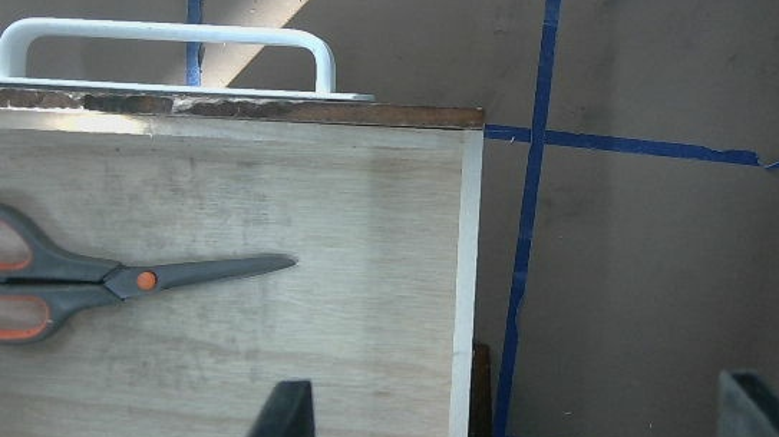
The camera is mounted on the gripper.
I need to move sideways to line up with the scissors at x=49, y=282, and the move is 9.3in left.
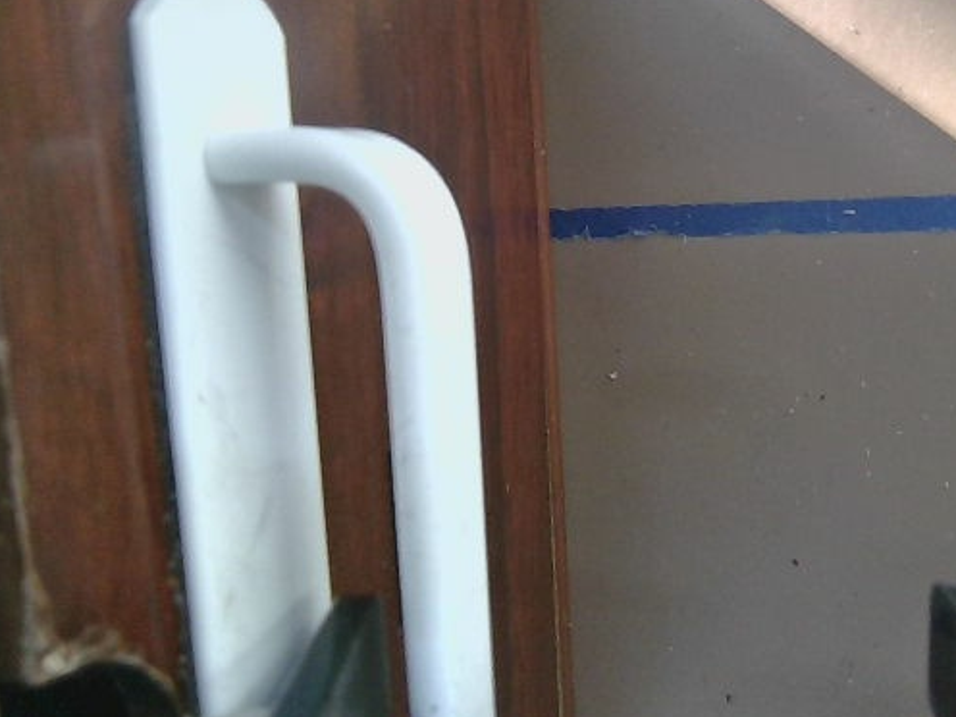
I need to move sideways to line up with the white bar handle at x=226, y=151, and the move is 2.2in left.
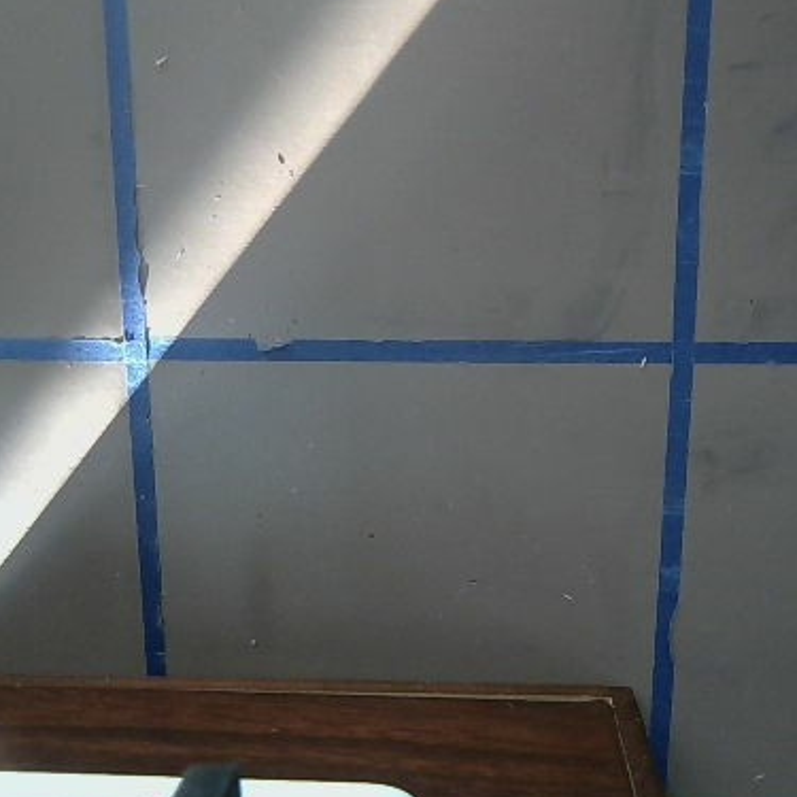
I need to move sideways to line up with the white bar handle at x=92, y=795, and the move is 5.1in left.
